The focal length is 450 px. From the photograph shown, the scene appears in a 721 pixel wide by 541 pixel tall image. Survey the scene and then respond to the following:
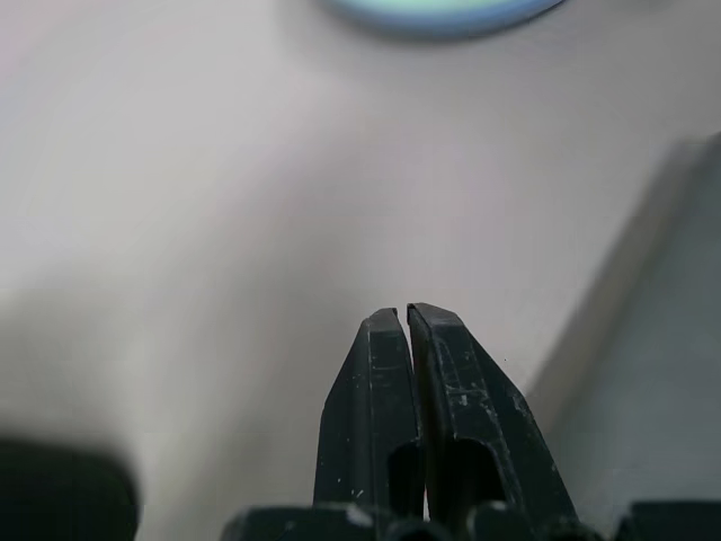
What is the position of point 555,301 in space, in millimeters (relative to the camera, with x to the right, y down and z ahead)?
(77, 11, 174)

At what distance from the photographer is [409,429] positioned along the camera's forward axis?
6.2cm

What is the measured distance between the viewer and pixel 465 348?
75mm

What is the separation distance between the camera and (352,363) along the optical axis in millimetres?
74

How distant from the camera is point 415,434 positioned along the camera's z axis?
0.061 m

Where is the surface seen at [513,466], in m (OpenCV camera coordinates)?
(0.020, 0.026, 0.058)

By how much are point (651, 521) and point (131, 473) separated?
20.5 cm

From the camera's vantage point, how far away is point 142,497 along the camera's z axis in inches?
7.39

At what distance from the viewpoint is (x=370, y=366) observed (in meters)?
0.072

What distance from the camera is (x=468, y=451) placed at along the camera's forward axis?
0.202 feet

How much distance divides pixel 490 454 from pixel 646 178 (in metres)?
0.182

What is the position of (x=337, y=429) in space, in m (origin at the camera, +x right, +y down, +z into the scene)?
(-0.003, 0.023, 0.064)

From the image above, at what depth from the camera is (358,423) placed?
6.4 cm

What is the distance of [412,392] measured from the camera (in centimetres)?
6.7
